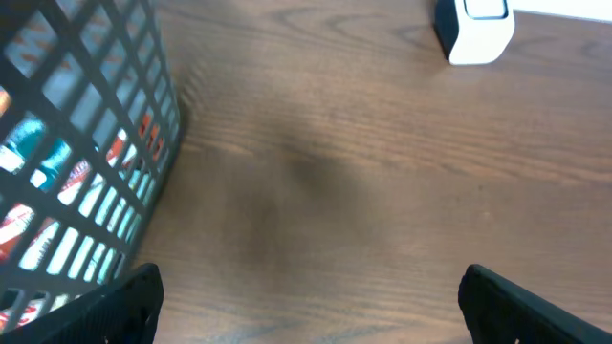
Is point (399, 321) or is point (270, 47) the farther one from the camera?
Answer:
Point (270, 47)
I want to know how far point (191, 158) is from the camera. No need to be exact.
Answer:
Approximately 37 centimeters
From this vantage point, how far off is point (196, 296)? No need to be exact.
Answer:
Approximately 31 centimeters
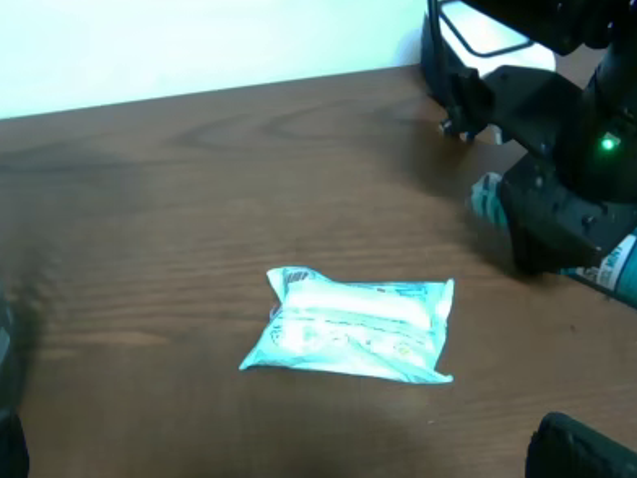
Is point (572, 369) or is point (212, 148) the farther one from the camera?
Answer:
Point (212, 148)
I want to know how far point (602, 460) is from the camera. No need to be exact.
Answer:
Approximately 8 centimeters
From this vantage point, how far off is point (242, 467)? No need to be exact.
Answer:
Approximately 28 centimeters
